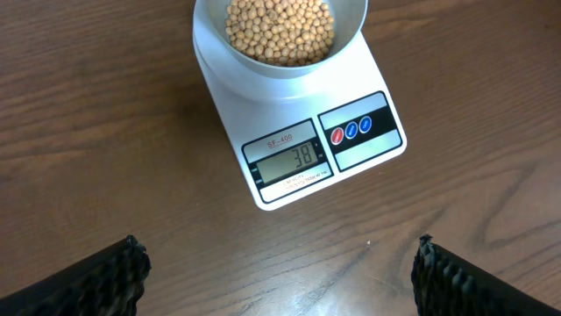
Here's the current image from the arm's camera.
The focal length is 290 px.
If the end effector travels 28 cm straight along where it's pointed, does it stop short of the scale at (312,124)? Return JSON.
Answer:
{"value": false}
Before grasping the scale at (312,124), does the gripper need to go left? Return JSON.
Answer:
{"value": false}
